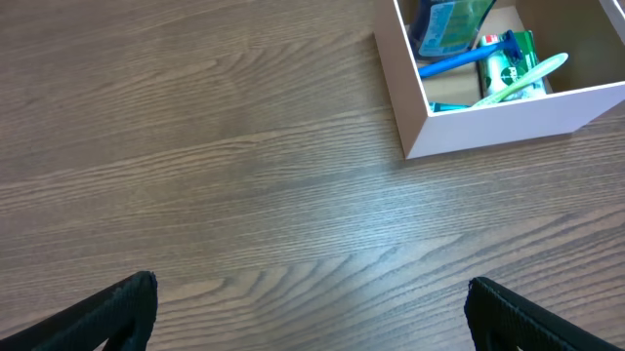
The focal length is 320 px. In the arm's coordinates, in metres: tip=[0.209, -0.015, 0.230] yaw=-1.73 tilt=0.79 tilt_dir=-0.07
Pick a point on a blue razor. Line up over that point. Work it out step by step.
Blue razor: pixel (509, 45)
Where the gripper would land: (332, 285)
Gap right in the picture ≈ 0.197 m
Gap up in the picture ≈ 0.250 m
Picture right, in the arm's axes = (cos(yaw), sin(yaw)) = (cos(-1.73), sin(-1.73)) = (-0.159, -0.987)
Picture up, in the arm's axes = (-sin(yaw), cos(yaw)) = (0.987, -0.159)
Move = gap right · picture right + gap up · picture up = 0.197 · (-0.159, -0.987) + 0.250 · (0.987, -0.159) = (0.215, -0.234) m
Target = tip + move = (0.209, -0.015) + (0.215, -0.234) = (0.424, -0.249) m
Length of the move = √(0.215² + (-0.234)²) = 0.318 m
Lined up to begin with (within 0.02 m)? 0.318 ≥ 0.02, so no
